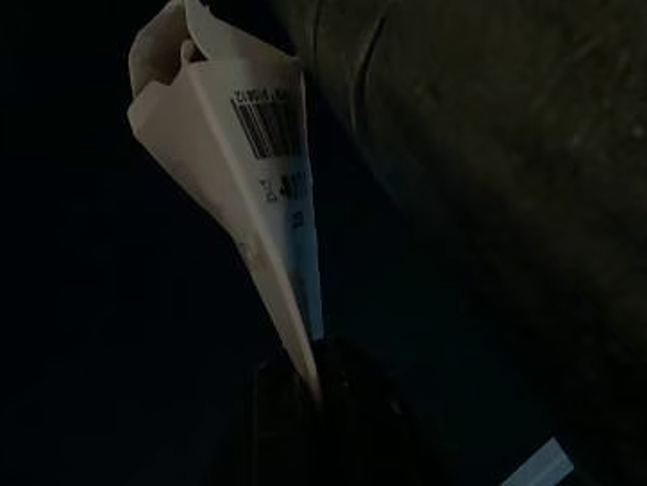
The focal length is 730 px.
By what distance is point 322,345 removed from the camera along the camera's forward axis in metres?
0.097

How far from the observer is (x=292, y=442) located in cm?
8.3

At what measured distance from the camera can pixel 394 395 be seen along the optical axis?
0.301 feet

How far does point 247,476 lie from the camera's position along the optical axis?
3.12 inches

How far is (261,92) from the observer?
0.348 ft

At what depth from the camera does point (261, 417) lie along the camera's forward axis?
0.284 ft

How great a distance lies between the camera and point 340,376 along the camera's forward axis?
0.299 ft

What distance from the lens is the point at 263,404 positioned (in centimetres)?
8.9
